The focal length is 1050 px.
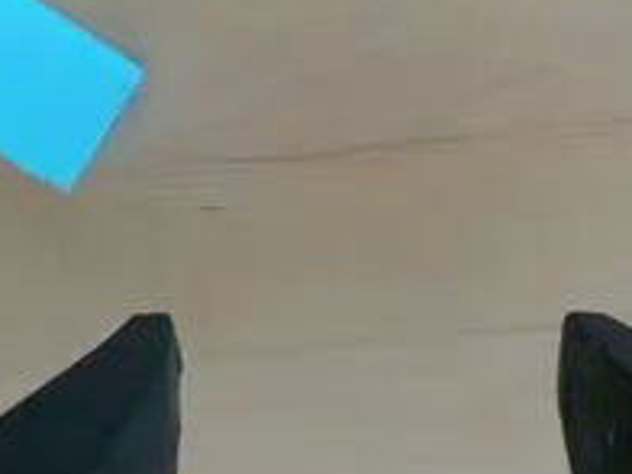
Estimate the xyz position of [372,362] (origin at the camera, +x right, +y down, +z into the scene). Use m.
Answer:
(0.013, 0.029, 0.250)

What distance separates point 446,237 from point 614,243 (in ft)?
0.128

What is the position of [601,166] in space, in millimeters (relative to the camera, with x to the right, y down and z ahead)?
(64, -16, 239)

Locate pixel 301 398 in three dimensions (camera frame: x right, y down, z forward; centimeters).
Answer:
(-0.4, 3.8, 25.1)

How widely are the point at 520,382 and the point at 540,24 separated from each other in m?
0.085

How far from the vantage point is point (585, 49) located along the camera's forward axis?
9.05 inches

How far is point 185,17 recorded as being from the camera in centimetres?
22.1

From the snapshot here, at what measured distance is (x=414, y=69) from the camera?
0.749ft

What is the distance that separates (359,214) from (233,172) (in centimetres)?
3.0

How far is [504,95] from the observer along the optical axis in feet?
0.760

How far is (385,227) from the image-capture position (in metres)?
0.239

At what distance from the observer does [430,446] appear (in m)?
0.258

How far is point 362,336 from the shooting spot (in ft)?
0.812

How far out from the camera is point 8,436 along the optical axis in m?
0.075

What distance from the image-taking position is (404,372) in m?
0.251

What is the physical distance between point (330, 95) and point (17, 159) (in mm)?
69

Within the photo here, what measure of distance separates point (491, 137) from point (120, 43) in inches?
3.32
